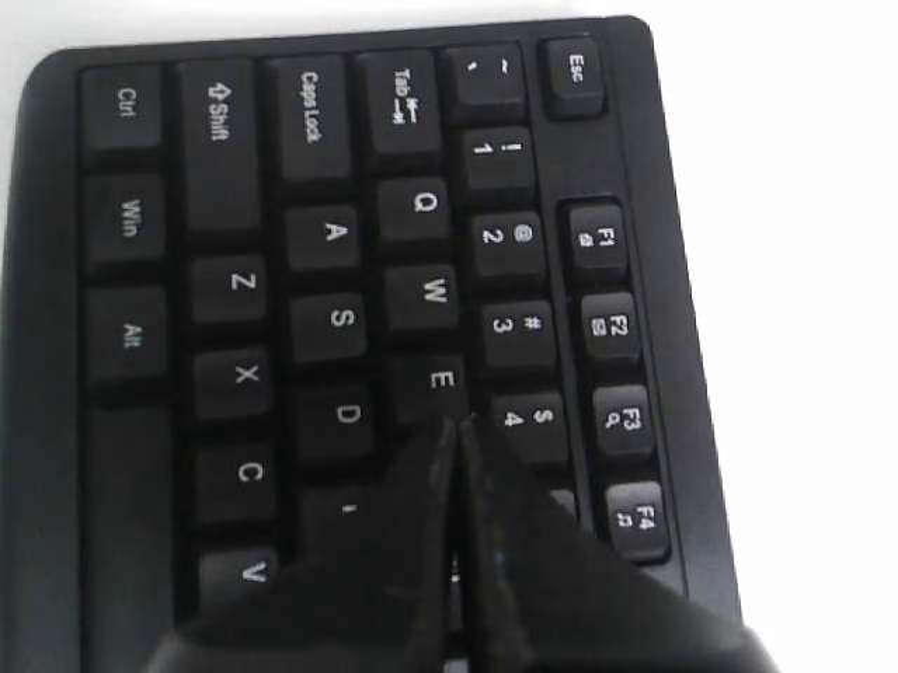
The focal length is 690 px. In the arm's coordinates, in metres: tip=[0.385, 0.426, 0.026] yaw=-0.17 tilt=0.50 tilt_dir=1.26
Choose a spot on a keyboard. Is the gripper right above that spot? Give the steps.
Keyboard: pixel (291, 248)
Spot straight below the gripper: (448, 492)
Error right in the picture ≈ -0.033 m
Error up in the picture ≈ 0.048 m
Picture right, in the arm's axes = (cos(yaw), sin(yaw)) = (cos(-0.17), sin(-0.17)) = (0.986, -0.169)
Picture up, in the arm's axes = (-sin(yaw), cos(yaw)) = (0.169, 0.986)
Move = error right × picture right + error up × picture up = -0.033 × (0.986, -0.169) + 0.048 × (0.169, 0.986) = (-0.024, 0.053) m
Target = tip + move = (0.385, 0.426) + (-0.024, 0.053) = (0.361, 0.479) m
Length of the move = √((-0.024)² + 0.053²) = 0.058 m
Lined up (within 0.02 m)? 0.058 ≥ 0.02, so no
